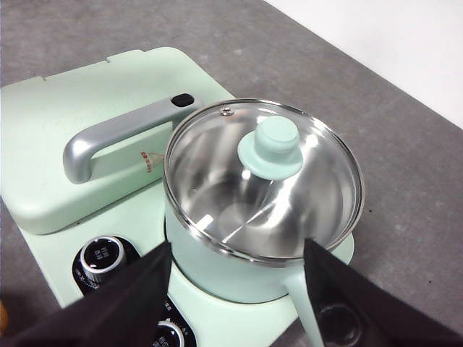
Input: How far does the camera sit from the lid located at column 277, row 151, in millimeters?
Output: 223 millimetres
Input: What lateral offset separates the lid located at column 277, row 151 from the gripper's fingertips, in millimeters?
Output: right 27 millimetres
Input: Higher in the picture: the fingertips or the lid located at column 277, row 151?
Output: the lid located at column 277, row 151
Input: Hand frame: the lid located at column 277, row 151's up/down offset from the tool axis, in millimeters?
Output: up 5 millimetres
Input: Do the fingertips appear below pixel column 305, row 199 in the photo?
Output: yes
